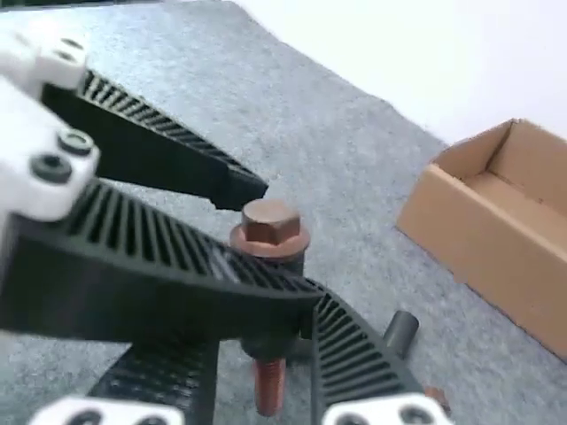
Prompt: Checking: how far is the copper hex-head bolt seen at (267, 226) from my camera right now?
(A) 104 mm
(B) 72 mm
Response: A

Prompt: Is the spot at (304, 76) at a shallower depth than the spot at (179, 395)?
(A) Yes
(B) No
Response: B

Prompt: What is the distance between the camera and the spot at (89, 196)?
(A) 84 mm
(B) 144 mm
Response: A

Prompt: Could you estimate how much farther the spot at (299, 320) is from the camera than the spot at (75, 262)?
(A) 29 mm
(B) 19 mm
(C) 66 mm
(D) 44 mm
Response: D

